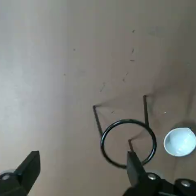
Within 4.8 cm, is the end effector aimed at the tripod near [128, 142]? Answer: No
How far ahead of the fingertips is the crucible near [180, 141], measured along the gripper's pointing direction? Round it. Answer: ~18 cm
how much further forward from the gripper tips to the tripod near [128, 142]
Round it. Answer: ~20 cm
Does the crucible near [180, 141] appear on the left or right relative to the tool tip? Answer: Right
